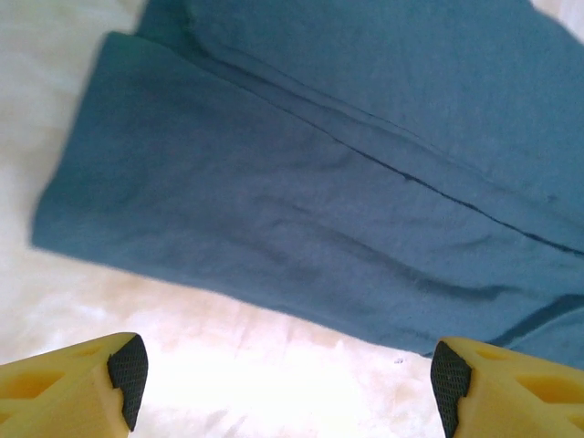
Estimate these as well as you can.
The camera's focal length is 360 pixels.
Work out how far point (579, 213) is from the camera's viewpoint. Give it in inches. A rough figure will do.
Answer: 10
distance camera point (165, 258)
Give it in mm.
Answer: 171
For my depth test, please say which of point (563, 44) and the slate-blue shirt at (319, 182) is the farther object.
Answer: point (563, 44)
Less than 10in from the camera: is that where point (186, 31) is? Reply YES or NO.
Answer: YES
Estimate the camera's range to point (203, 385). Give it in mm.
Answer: 184
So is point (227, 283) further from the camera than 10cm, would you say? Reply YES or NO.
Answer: YES
